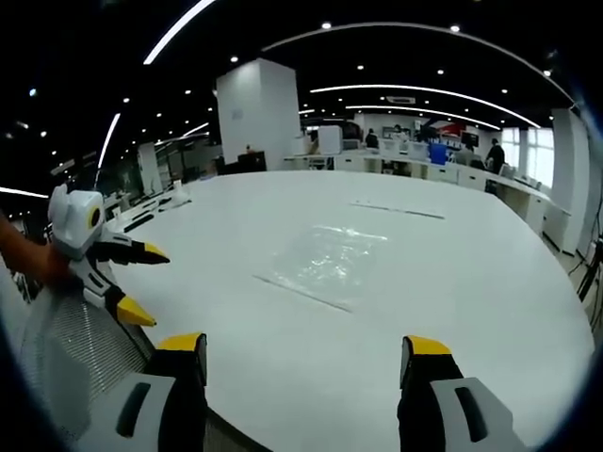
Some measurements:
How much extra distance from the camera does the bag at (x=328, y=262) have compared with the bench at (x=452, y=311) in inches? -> 5.2in
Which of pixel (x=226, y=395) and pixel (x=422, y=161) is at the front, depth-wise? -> pixel (x=226, y=395)
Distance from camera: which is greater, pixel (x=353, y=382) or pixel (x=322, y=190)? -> pixel (x=322, y=190)
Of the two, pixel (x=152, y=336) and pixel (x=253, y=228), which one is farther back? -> pixel (x=253, y=228)
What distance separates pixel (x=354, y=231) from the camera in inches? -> 16.8in
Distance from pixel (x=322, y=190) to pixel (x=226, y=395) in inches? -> 28.8in
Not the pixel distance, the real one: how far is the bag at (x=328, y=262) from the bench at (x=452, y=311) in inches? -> 8.4in
